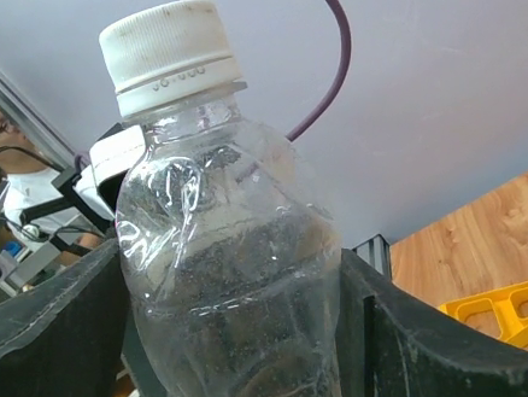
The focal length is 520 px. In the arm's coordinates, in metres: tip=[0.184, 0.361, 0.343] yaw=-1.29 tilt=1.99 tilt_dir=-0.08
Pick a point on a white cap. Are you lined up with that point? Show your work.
White cap: at (169, 59)
Spot straight below the gripper: below the picture
Error right in the picture ≈ 0.025 m
Error up in the picture ≈ -0.014 m, after correcting for the viewing angle (in raw pixels, the point is above the landing spot)
Picture right, in the arm's axes = (cos(yaw), sin(yaw)) = (cos(-1.29), sin(-1.29)) = (0.277, -0.961)
Picture up, in the arm's axes = (-sin(yaw), cos(yaw)) = (0.961, 0.277)
Move = error right × picture right + error up × picture up = 0.025 × (0.277, -0.961) + (-0.014) × (0.961, 0.277) = (-0.007, -0.028) m
New position = tip + move = (0.184, 0.361) + (-0.007, -0.028) = (0.177, 0.333) m
Distance to move = √((-0.007)² + (-0.028)²) = 0.029 m
Lined up (within 0.02 m)? 0.029 ≥ 0.02, so no
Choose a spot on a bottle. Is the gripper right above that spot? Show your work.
Bottle: at (229, 246)
Spot straight below the gripper: below the picture
Error right in the picture ≈ 0.010 m
Error up in the picture ≈ -0.029 m, after correcting for the viewing angle (in raw pixels, the point is above the landing spot)
Picture right, in the arm's axes = (cos(yaw), sin(yaw)) = (cos(-1.29), sin(-1.29)) = (0.277, -0.961)
Picture up, in the arm's axes = (-sin(yaw), cos(yaw)) = (0.961, 0.277)
Move = error right × picture right + error up × picture up = 0.010 × (0.277, -0.961) + (-0.029) × (0.961, 0.277) = (-0.025, -0.018) m
New position = tip + move = (0.184, 0.361) + (-0.025, -0.018) = (0.159, 0.343) m
Distance to move = √((-0.025)² + (-0.018)²) = 0.031 m
Lined up (within 0.02 m)? 0.031 ≥ 0.02, so no
